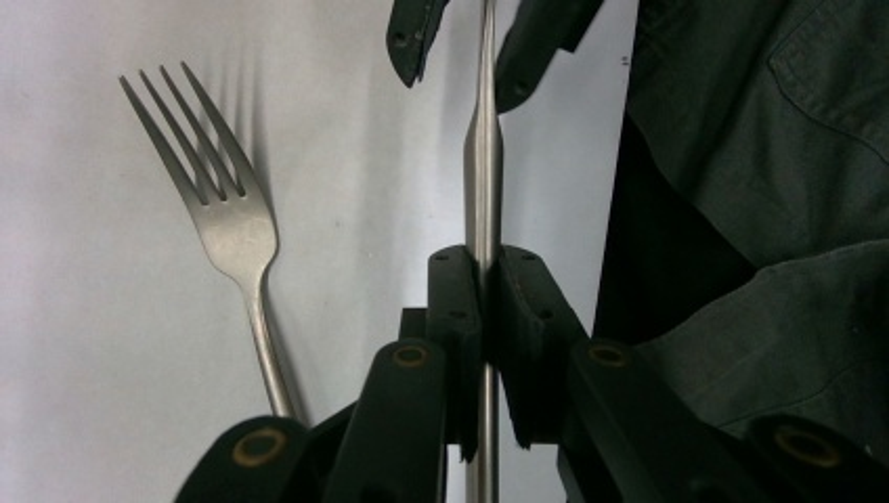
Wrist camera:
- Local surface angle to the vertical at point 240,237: 89 deg
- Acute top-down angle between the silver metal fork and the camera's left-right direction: 67 deg
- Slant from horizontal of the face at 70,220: 0 deg
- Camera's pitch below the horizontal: 84 deg
